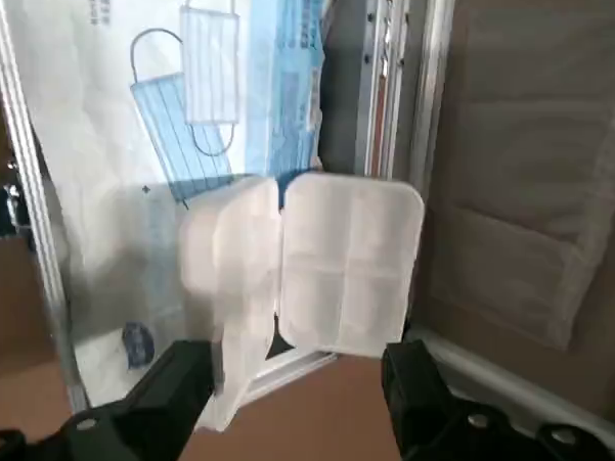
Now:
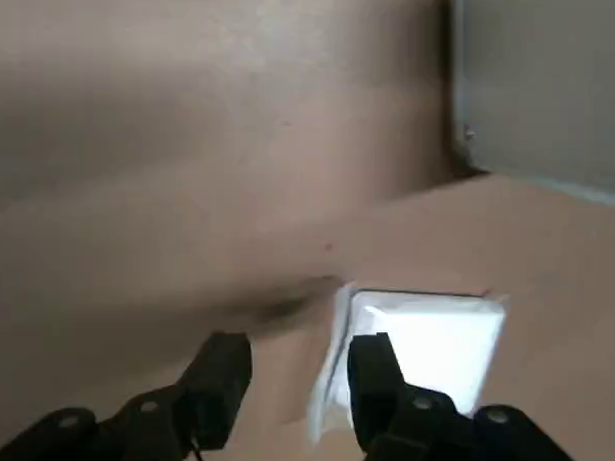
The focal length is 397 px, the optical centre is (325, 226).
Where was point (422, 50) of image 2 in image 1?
[6, 271]
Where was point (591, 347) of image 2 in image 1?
[240, 447]
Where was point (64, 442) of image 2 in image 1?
on the gripper
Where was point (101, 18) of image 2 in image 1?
out of view
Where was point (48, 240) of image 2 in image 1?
out of view
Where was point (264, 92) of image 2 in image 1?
out of view
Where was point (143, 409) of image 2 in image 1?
on the gripper
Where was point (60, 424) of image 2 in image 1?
on the gripper
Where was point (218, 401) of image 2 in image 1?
on the gripper
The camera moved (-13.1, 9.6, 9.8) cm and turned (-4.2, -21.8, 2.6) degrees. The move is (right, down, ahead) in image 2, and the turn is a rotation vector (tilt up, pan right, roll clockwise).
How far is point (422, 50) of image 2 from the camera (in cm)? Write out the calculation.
Same point in image 1: (6, 271)
Lens distortion: small
Corrected for the turn = (6, 271) rotated by (4.2, 21.8, -2.6) degrees = (206, 245)
Shift in x = 206 - 422 = -216 px
Pixels from centre = 206 - 325 = -119 px
Depth = (focal length * move right - pixels from centre * move ahead) / shift = (397 * (-13.1) - (-119) * 9.8) / (-216) = (-5200.7 - (-1166.2)) / (-216) = -4034.5 / (-216) = 18.7 cm
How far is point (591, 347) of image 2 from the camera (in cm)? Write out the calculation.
Same point in image 1: (240, 447)
Lens distortion: small
Corrected for the turn = (240, 447) rotated by (4.2, 21.8, -2.6) degrees = (402, 410)
Shift in x = 402 - 591 = -189 px
Pixels from centre = 402 - 325 = 77 px
Depth = (focal length * move right - pixels from centre * move ahead) / shift = (397 * (-13.1) - 77 * 9.8) / (-189) = (-5200.7 - 754.6) / (-189) = -5955.3 / (-189) = 31.5 cm
